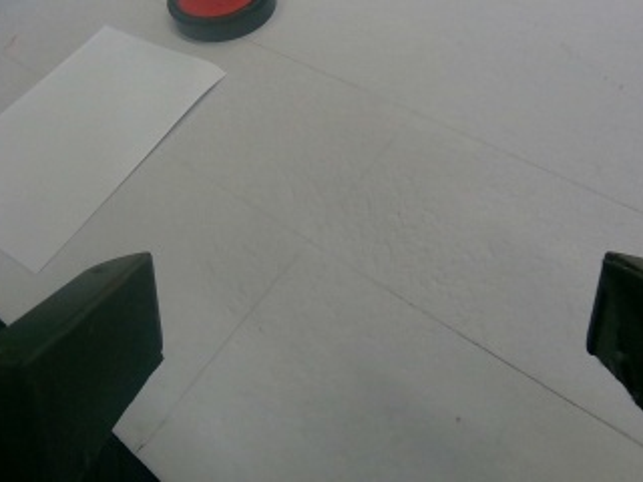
Q: camera to point (533, 51) distance pls
Report lengths in centimetres.
A: Estimated at 24.0 cm.
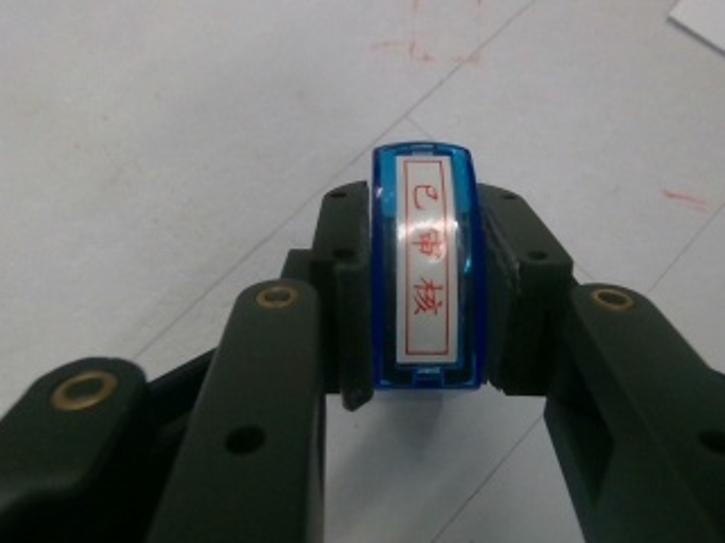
Q: camera to point (365, 123) distance pls
Report lengths in centimetres.
A: Estimated at 15.8 cm.
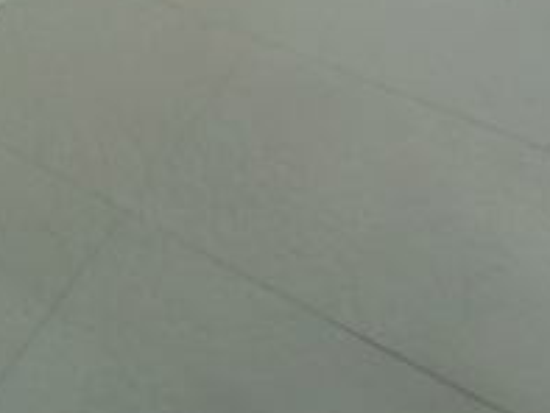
Q: camera to point (46, 372) distance pls
Report lengths in centimetres.
A: Estimated at 17.8 cm.
